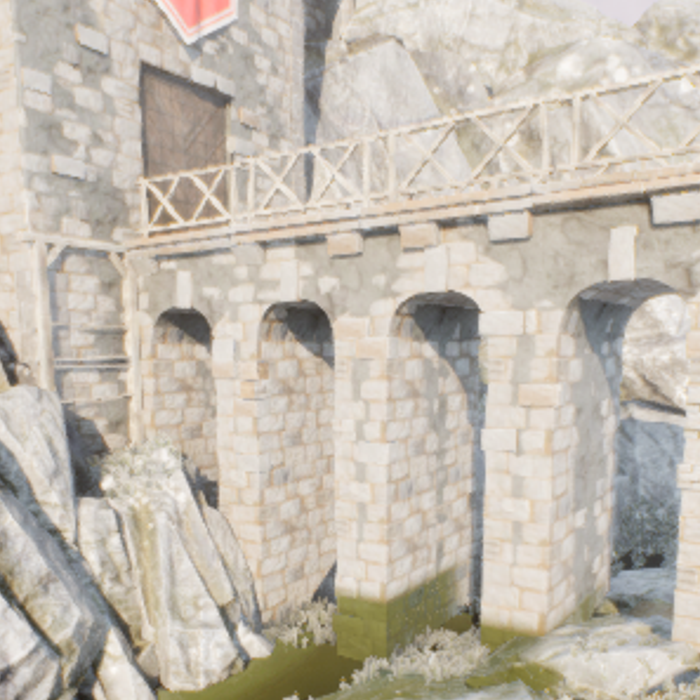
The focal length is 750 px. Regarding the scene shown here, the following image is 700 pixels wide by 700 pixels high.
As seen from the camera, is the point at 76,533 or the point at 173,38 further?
the point at 173,38

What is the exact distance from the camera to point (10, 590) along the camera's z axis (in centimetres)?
1115

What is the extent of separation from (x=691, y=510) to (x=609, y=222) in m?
4.30

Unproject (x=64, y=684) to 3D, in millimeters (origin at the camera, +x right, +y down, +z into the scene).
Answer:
(-4557, 5348, 11135)

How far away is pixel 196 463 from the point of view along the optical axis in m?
17.8

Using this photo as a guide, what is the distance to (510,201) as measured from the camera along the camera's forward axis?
12.0 metres

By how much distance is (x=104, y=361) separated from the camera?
16357 millimetres

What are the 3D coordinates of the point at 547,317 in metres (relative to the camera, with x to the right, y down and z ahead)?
(3.02, -0.40, 11.96)

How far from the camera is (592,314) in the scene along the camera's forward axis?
516 inches

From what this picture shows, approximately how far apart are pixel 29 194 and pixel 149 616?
8.45 m

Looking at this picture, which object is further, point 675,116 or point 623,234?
point 675,116

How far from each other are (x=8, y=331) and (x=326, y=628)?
896 cm

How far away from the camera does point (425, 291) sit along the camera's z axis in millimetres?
13030

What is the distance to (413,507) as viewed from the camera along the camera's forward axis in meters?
14.3

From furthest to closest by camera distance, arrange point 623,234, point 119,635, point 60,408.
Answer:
point 60,408 → point 119,635 → point 623,234

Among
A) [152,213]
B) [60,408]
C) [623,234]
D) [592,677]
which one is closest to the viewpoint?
[592,677]

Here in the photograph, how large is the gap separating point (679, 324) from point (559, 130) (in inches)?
327

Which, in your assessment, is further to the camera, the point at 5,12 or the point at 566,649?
the point at 5,12

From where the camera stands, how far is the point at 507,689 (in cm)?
993

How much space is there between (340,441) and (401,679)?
4.50 m

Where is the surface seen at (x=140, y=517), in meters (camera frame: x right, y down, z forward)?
(-4.21, 3.41, 14.60)

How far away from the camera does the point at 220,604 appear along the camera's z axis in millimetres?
13992

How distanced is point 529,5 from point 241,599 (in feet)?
95.0
